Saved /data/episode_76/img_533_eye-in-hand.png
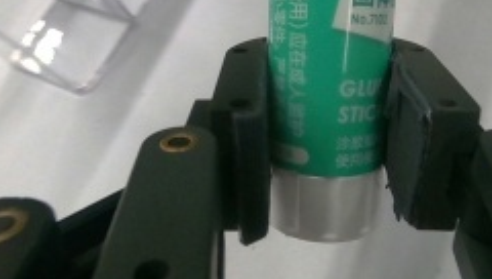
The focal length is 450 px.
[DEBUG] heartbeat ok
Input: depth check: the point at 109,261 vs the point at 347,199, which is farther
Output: The point at 347,199
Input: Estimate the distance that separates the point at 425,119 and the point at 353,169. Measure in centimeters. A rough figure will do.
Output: 2 cm
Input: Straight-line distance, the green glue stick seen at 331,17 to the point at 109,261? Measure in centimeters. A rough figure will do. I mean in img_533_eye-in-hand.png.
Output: 6 cm
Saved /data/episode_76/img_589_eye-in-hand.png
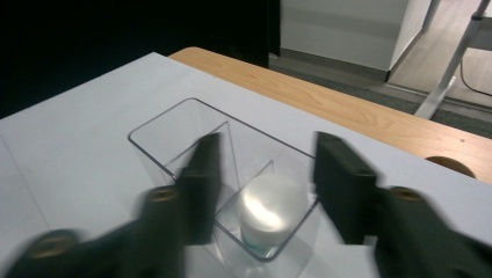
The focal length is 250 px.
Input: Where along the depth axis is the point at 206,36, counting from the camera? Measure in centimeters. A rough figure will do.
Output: 118 cm
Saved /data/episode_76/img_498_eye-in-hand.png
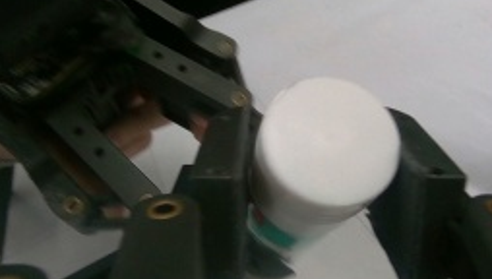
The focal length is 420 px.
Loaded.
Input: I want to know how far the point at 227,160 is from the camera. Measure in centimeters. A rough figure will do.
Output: 8 cm
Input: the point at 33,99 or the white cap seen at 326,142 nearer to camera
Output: The white cap seen at 326,142
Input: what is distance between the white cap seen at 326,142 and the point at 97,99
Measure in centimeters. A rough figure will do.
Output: 10 cm
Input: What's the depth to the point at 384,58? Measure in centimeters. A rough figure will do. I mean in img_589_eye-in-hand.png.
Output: 153 cm
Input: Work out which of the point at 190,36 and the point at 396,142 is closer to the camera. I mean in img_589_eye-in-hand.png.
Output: The point at 396,142
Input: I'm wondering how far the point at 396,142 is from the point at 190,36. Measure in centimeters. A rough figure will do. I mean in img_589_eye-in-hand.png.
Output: 101 cm
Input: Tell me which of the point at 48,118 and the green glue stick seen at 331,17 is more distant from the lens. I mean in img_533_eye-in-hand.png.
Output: The point at 48,118
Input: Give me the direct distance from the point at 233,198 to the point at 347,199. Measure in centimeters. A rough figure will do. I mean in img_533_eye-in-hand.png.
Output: 3 cm
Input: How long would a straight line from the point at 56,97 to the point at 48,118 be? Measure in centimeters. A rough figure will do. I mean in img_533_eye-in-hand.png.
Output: 1 cm
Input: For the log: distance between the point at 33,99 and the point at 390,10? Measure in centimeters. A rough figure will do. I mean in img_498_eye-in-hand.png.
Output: 37 cm
